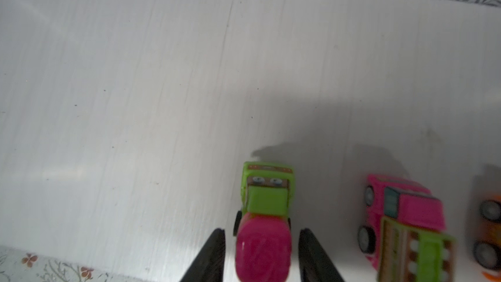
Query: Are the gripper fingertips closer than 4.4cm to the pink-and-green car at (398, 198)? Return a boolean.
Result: false
